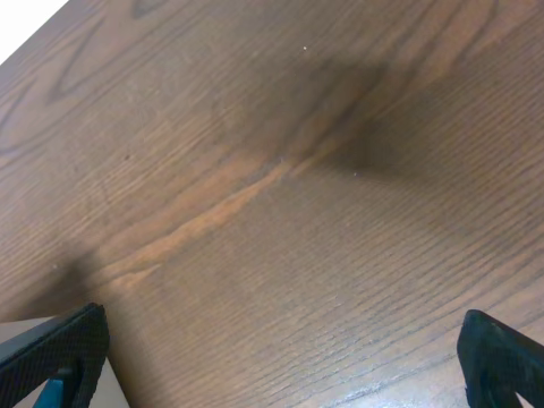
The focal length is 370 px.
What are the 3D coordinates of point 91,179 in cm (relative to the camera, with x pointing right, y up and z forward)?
(-18.1, 2.5, 37.1)

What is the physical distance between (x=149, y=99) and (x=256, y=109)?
120 mm

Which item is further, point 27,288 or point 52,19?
point 52,19

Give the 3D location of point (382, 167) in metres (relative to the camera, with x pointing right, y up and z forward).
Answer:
(0.081, 0.027, 0.267)

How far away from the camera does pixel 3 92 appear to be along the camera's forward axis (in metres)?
0.449

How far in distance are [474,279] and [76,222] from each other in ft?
1.159

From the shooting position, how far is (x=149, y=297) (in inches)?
12.68

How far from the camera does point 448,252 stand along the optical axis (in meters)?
0.241

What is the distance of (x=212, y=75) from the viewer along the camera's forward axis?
0.338 metres

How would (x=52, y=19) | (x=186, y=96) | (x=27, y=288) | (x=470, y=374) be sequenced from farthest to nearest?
(x=52, y=19)
(x=27, y=288)
(x=186, y=96)
(x=470, y=374)

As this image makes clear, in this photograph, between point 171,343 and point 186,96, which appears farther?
point 186,96

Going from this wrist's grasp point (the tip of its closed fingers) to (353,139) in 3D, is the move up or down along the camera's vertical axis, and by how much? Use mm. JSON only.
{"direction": "up", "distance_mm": 83}

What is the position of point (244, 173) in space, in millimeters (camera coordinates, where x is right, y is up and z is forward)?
(-23, 25, 308)

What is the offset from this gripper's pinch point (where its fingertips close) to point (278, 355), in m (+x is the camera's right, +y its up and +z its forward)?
(0.004, -0.077, 0.177)

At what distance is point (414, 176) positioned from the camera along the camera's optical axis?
25.8cm

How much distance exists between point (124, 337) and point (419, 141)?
0.962 feet

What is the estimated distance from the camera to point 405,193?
25.8cm

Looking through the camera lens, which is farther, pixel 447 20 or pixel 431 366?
pixel 447 20

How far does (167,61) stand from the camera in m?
0.361

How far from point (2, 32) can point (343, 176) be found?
43.3cm

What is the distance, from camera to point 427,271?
0.801ft

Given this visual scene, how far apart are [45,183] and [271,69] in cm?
27.0

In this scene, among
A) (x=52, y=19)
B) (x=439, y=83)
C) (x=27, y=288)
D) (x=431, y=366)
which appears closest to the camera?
(x=431, y=366)

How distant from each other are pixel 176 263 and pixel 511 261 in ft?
0.821

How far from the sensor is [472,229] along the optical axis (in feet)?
0.782

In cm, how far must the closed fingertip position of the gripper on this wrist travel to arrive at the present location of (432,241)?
18.6

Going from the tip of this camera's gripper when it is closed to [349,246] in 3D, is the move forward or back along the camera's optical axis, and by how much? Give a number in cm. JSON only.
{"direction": "forward", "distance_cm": 17.1}
